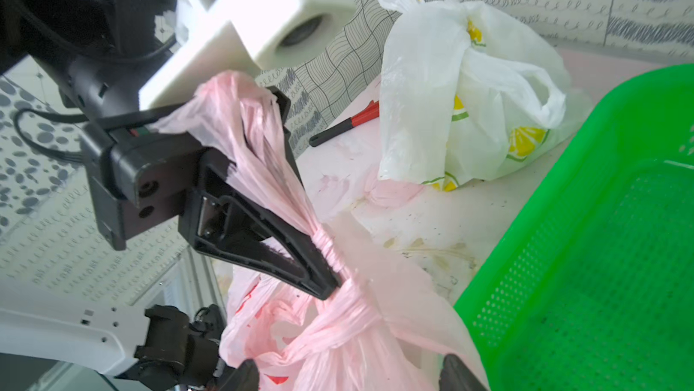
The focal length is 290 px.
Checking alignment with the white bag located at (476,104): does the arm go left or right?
Easy: right.

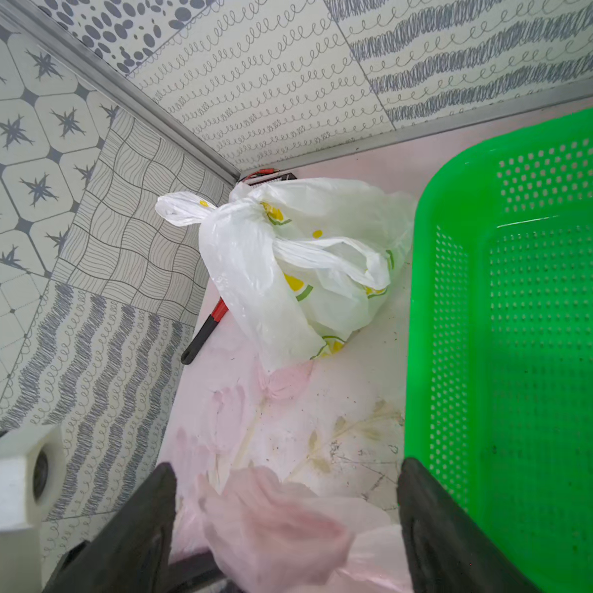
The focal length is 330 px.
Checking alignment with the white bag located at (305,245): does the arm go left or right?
Easy: right.

